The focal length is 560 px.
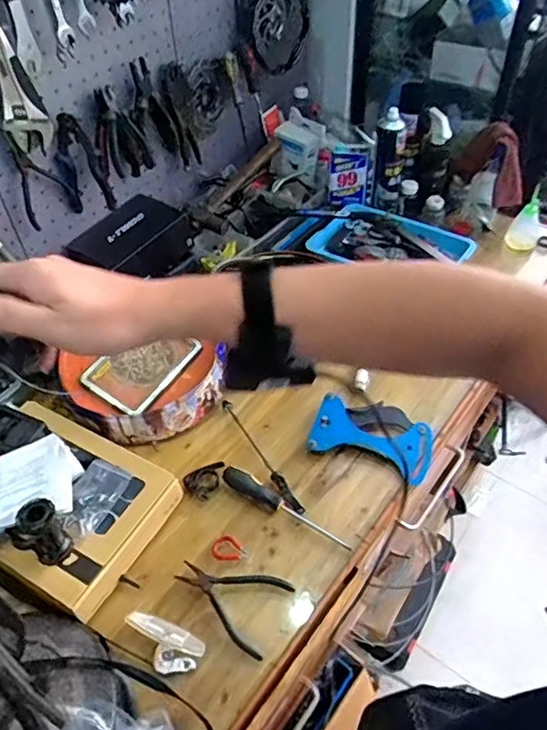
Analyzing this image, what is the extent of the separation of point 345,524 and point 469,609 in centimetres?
95.4

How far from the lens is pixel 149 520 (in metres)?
0.825

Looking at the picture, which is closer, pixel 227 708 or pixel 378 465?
pixel 227 708

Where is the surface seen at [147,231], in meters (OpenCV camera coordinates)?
(-0.260, -0.274, 1.145)

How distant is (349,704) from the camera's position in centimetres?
87.9

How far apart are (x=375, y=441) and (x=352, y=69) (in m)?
0.965

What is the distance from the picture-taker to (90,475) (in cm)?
83.1

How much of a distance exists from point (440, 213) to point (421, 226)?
67mm

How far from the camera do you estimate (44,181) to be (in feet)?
3.308

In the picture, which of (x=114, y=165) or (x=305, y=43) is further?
(x=305, y=43)

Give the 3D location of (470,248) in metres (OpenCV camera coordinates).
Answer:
(0.461, -0.271, 1.300)

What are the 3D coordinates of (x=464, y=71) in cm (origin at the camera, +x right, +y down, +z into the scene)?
(45.2, -69.3, 131.8)

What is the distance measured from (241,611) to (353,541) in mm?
189

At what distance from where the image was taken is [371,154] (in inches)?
50.11

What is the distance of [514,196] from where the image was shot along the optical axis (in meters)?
1.368

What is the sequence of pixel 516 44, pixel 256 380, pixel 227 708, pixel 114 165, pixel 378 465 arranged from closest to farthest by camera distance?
1. pixel 256 380
2. pixel 227 708
3. pixel 378 465
4. pixel 114 165
5. pixel 516 44

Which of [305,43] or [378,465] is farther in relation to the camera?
[305,43]

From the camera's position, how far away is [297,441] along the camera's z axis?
3.141 ft

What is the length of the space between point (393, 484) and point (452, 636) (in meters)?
0.889

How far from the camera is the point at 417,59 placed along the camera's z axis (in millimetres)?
1340

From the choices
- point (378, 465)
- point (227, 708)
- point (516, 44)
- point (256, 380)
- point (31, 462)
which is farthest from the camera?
point (516, 44)

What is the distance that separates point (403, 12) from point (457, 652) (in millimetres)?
1579

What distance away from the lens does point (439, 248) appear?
1.257 meters
